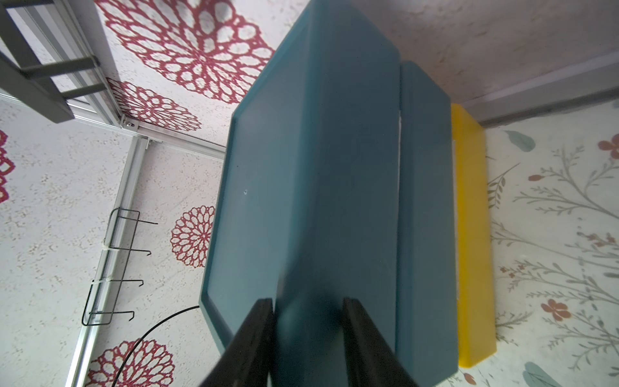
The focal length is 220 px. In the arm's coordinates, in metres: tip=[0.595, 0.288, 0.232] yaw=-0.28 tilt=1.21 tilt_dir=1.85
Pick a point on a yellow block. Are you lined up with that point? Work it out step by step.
Yellow block: at (476, 284)
Going straight down, the gripper lands at: (308, 313)
Error right in the picture ≈ 0.010 m
Error up in the picture ≈ 0.016 m
Picture right, in the arm's axes = (cos(yaw), sin(yaw)) = (cos(-0.28), sin(-0.28)) = (0.961, -0.276)
Picture up, in the arm's axes = (-sin(yaw), cos(yaw)) = (0.276, 0.961)
Move = error right * picture right + error up * picture up = 0.010 * (0.961, -0.276) + 0.016 * (0.276, 0.961) = (0.014, 0.013) m
Target = tip + move = (0.595, 0.288) + (0.014, 0.013) = (0.609, 0.301) m
Length of the move = sqrt(0.014^2 + 0.013^2) = 0.019 m
Lined up (within 0.02 m)? 0.019 < 0.02, so yes
